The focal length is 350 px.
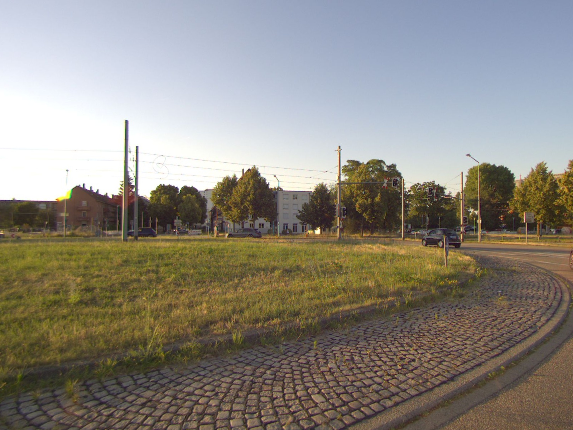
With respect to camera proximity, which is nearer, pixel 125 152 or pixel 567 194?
pixel 125 152

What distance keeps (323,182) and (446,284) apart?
62.7 metres

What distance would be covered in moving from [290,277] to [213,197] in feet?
217

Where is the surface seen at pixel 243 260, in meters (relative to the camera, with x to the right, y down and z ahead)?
(-1.31, 1.34, 10.82)

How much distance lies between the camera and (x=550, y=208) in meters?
45.2

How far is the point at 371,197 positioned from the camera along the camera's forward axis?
180 feet

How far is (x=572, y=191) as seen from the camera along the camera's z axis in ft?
104

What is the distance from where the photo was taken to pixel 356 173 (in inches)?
2168

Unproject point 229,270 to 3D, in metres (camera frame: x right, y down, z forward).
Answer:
(-1.42, 1.32, 8.83)

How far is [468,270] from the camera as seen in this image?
9.55 meters

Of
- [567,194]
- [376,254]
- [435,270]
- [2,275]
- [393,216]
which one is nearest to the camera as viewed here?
[2,275]

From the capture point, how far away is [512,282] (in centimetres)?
833

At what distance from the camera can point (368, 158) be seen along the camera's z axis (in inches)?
2473

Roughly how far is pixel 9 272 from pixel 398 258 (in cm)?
1063

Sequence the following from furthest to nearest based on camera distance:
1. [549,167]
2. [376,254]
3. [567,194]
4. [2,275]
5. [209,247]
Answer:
1. [549,167]
2. [567,194]
3. [209,247]
4. [376,254]
5. [2,275]

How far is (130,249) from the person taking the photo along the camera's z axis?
44.4ft

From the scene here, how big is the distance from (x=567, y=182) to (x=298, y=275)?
3610cm

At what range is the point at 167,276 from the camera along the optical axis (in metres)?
7.83

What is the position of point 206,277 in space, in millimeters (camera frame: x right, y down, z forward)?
(-1774, 1336, 7878)

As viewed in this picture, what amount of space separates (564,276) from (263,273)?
29.0ft

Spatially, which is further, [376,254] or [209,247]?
[209,247]

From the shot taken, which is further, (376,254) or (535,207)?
(535,207)

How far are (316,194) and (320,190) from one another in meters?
1.48
